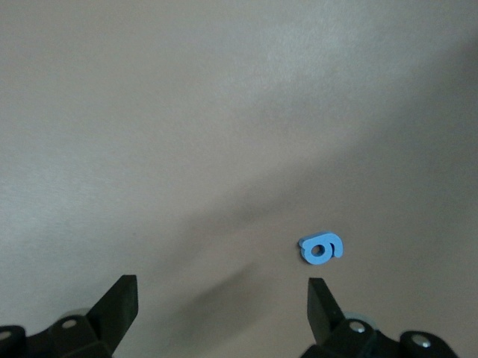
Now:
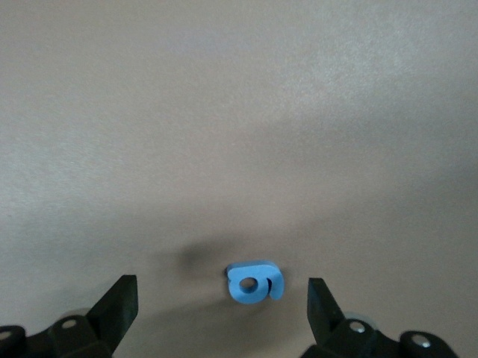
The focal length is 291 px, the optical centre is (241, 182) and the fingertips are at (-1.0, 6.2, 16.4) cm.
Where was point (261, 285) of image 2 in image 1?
[327, 249]
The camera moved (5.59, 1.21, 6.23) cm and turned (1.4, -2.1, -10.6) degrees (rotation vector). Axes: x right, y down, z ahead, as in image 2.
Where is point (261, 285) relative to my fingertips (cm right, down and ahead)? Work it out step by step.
Match in image 1: (327, 249)
Lens distortion: small
Corrected for the turn = (327, 249) rotated by (-1.4, 2.1, 10.6) degrees = (325, 273)
Shift in x = 325 - 261 = 64 px
Pixels from centre = 325 - 241 = 84 px
Depth = (focal length * move right - pixels from centre * move ahead) / shift = (291 * 5.59 - 84 * 6.23) / 64 = (1626.69 - 523.32) / 64 = 1103.37 / 64 = 17.2 cm
Right of the camera = (x - centre x) * depth / focal length = (261 - 241) * 17.2 / 291 = 1.2 cm
Down from the camera = (y - centre y) * depth / focal length = (285 - 182) * 17.2 / 291 = 6.1 cm
From the fingertips = (right, down, depth) - fingertips = (1.2, 6.1, 17.2) - (-1.0, 6.2, 16.4) = (2.2, -0.1, 0.8) cm
Would closing now pinch that exact spot? maybe
